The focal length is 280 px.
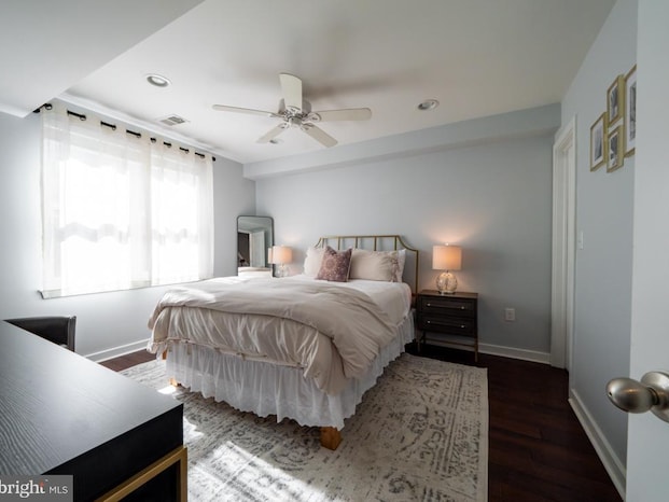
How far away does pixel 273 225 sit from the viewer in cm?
472

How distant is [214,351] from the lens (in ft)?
6.71

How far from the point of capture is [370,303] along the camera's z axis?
207 centimetres

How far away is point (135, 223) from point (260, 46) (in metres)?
2.39

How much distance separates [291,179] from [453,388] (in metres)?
3.64

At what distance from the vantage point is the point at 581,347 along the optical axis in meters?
1.97

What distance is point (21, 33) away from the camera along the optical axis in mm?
1494

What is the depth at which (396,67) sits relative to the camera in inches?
85.2

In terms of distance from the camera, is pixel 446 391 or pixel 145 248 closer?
pixel 446 391

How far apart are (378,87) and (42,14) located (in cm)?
214

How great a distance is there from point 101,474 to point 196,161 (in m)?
4.06

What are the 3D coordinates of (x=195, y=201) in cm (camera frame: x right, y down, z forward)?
(-190, -67, 378)

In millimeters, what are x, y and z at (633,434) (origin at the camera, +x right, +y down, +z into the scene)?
(549, 337, 502)

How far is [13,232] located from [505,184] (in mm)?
4743

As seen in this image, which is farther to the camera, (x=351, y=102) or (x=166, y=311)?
(x=351, y=102)

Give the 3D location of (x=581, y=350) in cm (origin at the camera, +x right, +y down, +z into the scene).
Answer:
(177, 71, 196)

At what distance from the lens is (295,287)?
2.29 meters

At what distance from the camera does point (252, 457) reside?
1585 millimetres

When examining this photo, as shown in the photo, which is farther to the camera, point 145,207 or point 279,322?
point 145,207

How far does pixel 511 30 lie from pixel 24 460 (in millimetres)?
2732

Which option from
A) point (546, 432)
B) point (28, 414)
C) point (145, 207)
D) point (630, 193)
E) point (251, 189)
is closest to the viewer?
point (28, 414)

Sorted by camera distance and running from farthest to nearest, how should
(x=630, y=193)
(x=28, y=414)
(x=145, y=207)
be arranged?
(x=145, y=207), (x=630, y=193), (x=28, y=414)

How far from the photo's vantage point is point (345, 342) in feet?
5.36
